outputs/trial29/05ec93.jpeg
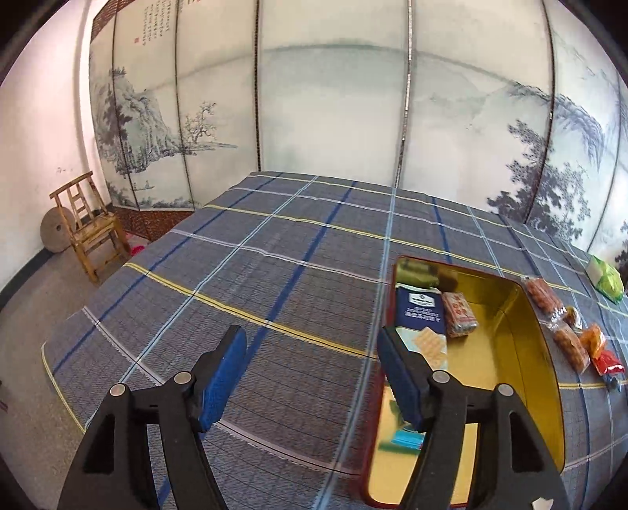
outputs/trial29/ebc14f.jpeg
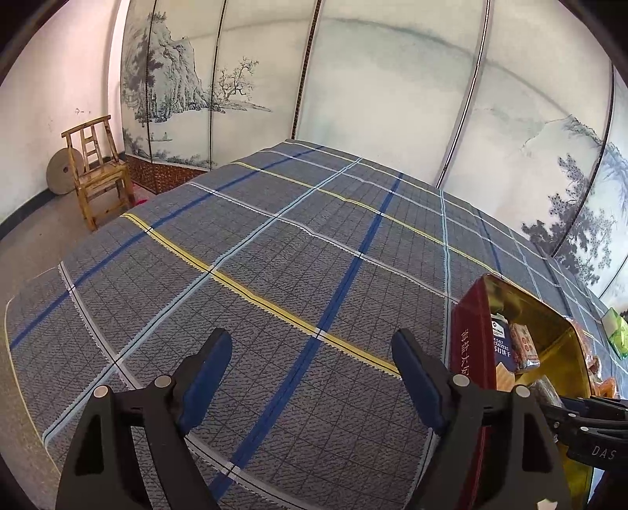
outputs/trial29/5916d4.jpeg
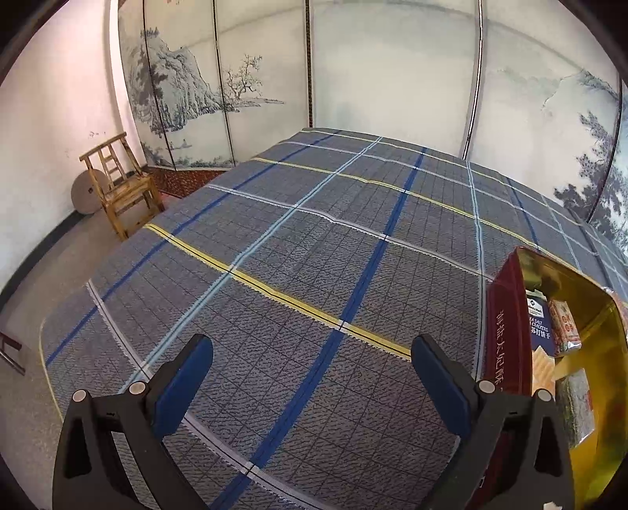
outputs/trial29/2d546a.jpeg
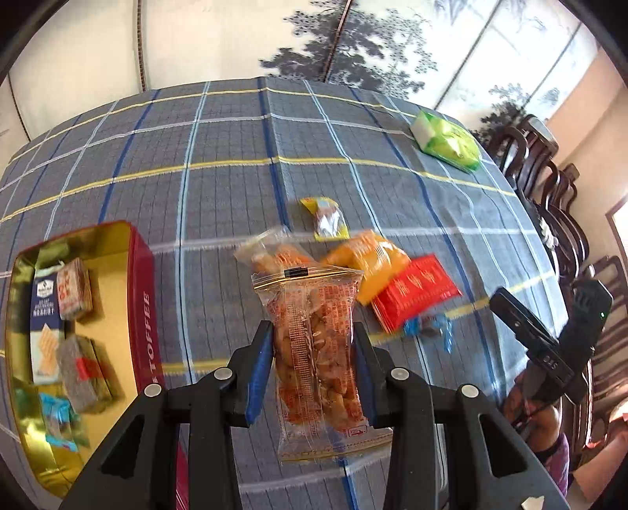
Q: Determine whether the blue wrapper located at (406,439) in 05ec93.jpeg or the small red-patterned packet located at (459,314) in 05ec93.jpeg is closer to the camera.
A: blue wrapper
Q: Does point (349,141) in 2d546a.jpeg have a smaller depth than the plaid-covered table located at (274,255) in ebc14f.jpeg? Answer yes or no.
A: no
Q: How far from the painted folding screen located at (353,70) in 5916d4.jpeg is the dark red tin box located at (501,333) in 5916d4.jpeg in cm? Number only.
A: 73.5
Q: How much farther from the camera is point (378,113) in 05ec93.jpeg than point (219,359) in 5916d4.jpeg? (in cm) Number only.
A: 46.1
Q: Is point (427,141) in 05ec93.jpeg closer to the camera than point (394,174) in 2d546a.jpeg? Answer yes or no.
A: no
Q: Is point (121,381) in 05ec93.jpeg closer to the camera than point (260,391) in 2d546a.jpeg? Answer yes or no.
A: no
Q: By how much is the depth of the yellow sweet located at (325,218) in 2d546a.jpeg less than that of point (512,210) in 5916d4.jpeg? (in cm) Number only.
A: 5.6
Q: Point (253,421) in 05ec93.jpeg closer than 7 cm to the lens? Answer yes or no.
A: no
